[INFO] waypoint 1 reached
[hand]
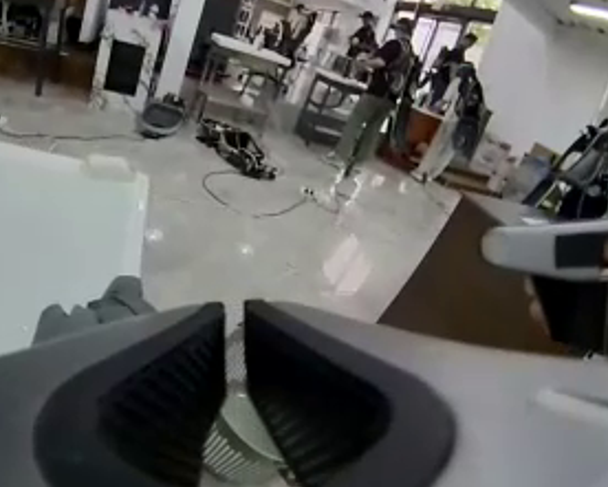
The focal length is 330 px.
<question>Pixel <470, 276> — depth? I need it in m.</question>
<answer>0.90 m</answer>
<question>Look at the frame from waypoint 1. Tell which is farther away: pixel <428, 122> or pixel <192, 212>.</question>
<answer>Pixel <428, 122></answer>
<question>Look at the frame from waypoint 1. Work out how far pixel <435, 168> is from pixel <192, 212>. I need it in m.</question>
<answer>3.18 m</answer>
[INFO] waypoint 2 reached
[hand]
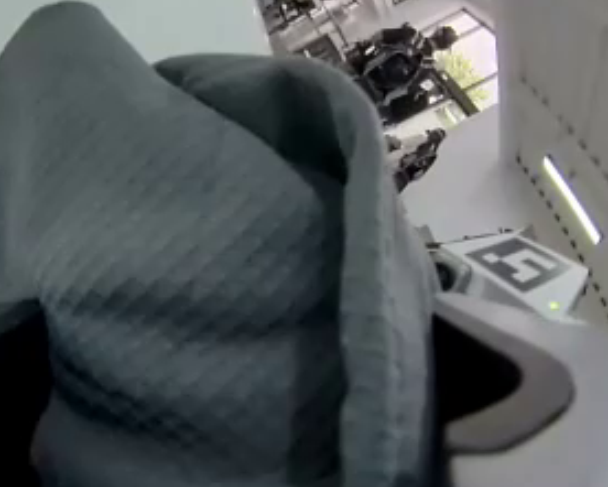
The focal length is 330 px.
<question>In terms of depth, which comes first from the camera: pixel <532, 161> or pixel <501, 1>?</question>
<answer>Pixel <501, 1></answer>
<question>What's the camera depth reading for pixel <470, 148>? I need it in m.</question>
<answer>5.84 m</answer>
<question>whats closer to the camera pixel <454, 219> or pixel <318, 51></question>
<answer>Pixel <318, 51></answer>
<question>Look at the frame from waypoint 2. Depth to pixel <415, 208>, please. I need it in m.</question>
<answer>5.96 m</answer>
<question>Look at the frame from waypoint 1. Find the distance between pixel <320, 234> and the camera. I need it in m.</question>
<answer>1.96 m</answer>
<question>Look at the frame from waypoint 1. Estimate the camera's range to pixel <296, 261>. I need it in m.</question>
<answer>1.66 m</answer>
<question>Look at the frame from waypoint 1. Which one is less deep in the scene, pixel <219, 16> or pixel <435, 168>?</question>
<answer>Pixel <219, 16></answer>
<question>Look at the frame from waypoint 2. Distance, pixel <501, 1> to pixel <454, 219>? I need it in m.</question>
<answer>3.49 m</answer>
